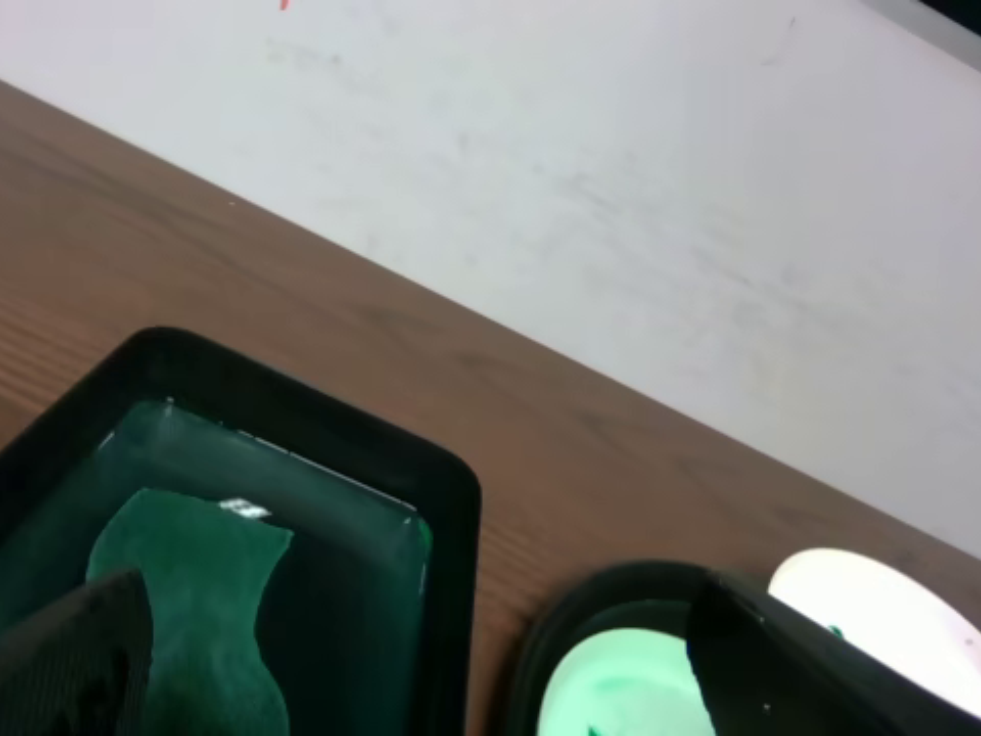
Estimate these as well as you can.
Input: tcp to the green sponge at (x=205, y=553) along the approach axis, how far
Output: I'd say 120 millimetres.
Input: Would a move to the left bring the gripper in line with the green sponge at (x=205, y=553)? True or false?
Output: True.
